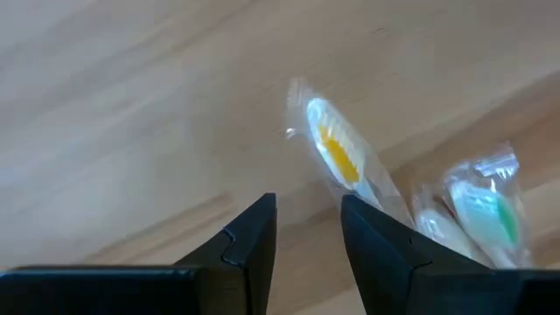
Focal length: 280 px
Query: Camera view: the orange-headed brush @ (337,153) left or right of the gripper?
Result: Right
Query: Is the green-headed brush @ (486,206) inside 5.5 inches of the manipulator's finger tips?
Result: Yep
